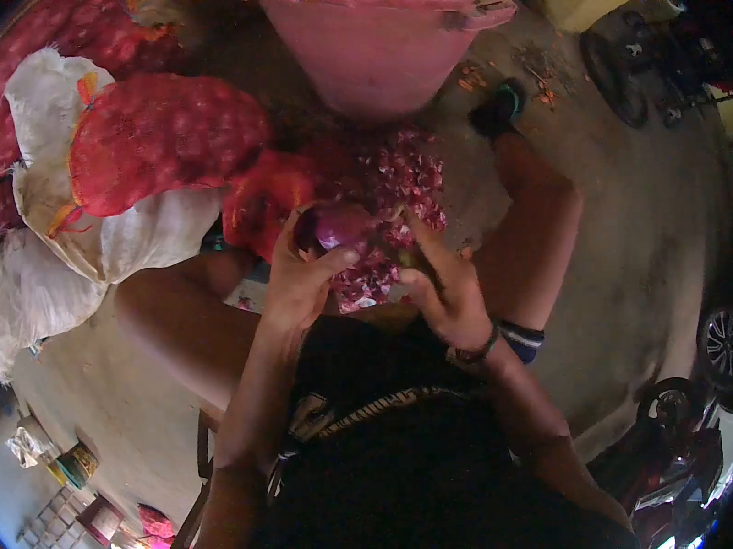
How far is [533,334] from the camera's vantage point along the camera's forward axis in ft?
1.22

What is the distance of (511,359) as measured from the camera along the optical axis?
292 mm

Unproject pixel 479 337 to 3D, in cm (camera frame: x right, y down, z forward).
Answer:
(11.3, 6.2, 26.2)

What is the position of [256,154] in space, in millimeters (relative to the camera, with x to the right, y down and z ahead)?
(-234, -262, 538)

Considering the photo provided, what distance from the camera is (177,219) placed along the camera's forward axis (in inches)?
22.77

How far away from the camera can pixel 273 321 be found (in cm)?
28.1

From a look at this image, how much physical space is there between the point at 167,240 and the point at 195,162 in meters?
0.28

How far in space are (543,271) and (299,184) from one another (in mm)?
479

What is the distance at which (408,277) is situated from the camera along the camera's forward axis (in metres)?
0.25

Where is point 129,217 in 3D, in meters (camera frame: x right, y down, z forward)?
(-0.487, -0.125, 0.423)

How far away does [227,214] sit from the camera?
585mm

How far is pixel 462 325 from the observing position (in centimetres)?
25.6

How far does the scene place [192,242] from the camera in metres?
0.68

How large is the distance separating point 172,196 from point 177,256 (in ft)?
0.62

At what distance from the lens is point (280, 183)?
47.4 centimetres
